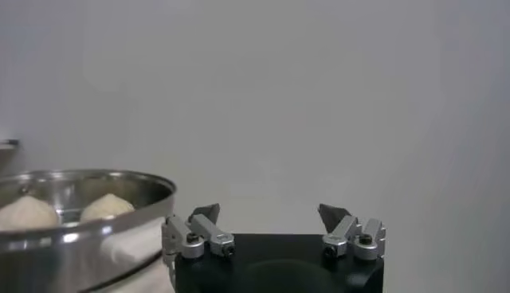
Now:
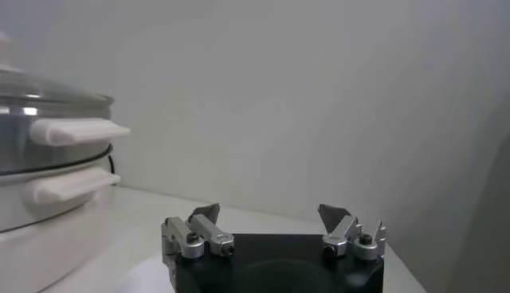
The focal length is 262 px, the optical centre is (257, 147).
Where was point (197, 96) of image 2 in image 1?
[257, 164]
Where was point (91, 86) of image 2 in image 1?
[163, 158]
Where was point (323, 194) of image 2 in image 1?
[406, 271]
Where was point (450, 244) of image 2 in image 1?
out of view
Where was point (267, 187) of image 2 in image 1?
hidden
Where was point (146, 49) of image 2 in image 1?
[208, 122]
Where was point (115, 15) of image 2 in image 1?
[181, 94]
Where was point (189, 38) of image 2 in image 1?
[247, 108]
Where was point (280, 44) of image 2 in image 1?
[341, 106]
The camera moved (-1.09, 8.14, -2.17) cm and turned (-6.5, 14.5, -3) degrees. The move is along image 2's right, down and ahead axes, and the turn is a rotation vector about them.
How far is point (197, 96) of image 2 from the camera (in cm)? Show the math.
In image 1: (257, 164)
Lens distortion: small
Corrected for the turn = (257, 164) rotated by (6.5, -14.5, 3) degrees = (189, 132)
Parallax in y = 132 - 96 = 36 px
Pixels from centre = 132 - 147 = -15 px
Depth = (focal length * move down - pixels from centre * move ahead) / parallax = (262 * 8.14 - (-15) * (-2.17)) / 36 = (2132.68 - 32.55) / 36 = 2100.13 / 36 = 58.3 cm
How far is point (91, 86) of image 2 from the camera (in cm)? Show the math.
In image 1: (163, 158)
Lens distortion: small
Corrected for the turn = (163, 158) rotated by (6.5, -14.5, 3) degrees = (79, 120)
Parallax in y = 120 - 86 = 34 px
Pixels from centre = 120 - 147 = -27 px
Depth = (focal length * move down - pixels from centre * move ahead) / parallax = (262 * 8.14 - (-27) * (-2.17)) / 34 = (2132.68 - 58.59) / 34 = 2074.09 / 34 = 61.0 cm
